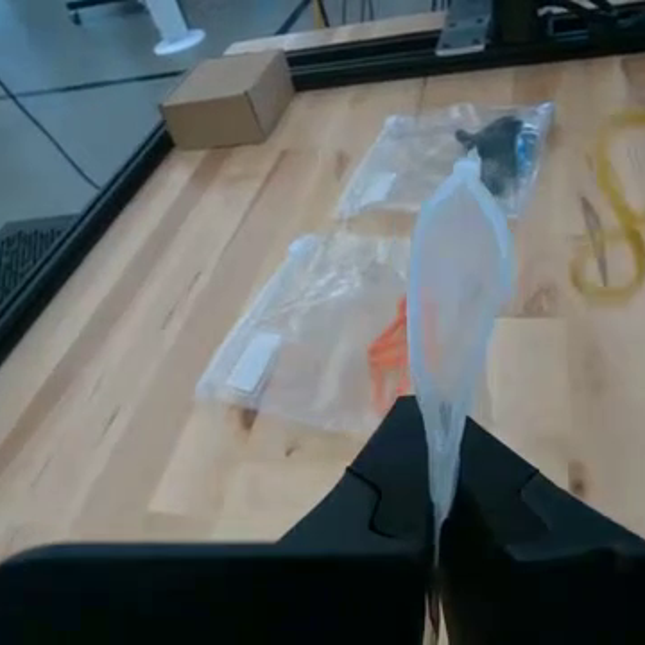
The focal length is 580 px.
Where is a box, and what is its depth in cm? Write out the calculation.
Position in the image: (221, 110)
Edges: (161, 108), (293, 93)
Span in the image = √((293 - 161)² + (108 - 93)²) = 133 px
Real span ≈ 13.9 cm
Distance = focal length × real span / span in the image = 580 × 13.9 / 133 = 60.6 cm
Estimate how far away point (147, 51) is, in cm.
324.9
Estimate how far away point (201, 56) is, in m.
2.997
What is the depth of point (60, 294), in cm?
48.2
